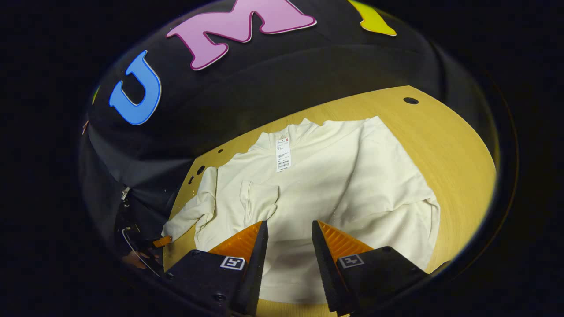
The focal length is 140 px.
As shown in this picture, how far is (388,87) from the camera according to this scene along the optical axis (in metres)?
0.374

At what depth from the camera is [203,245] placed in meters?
0.251

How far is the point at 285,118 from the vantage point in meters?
0.500

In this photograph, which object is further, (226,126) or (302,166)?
(226,126)

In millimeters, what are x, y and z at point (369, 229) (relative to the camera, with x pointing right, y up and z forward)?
(121, -107, 150)

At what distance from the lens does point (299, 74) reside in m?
0.346

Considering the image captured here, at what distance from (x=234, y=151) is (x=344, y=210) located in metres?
0.448

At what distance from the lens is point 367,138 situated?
0.247 m

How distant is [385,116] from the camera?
0.295m

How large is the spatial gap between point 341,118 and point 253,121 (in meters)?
0.309

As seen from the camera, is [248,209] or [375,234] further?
[248,209]

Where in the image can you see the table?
(449, 141)

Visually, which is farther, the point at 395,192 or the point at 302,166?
the point at 302,166

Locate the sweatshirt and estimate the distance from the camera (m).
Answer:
[343, 185], 0.227 m

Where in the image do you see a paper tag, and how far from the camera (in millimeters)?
[283,154], 361 millimeters

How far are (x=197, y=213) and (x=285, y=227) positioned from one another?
25.7cm

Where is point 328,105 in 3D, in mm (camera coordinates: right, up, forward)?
(162, 224, 443)

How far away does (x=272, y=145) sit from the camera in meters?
0.408

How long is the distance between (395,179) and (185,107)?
1.924 feet

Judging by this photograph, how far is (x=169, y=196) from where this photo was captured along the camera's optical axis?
24.88 inches
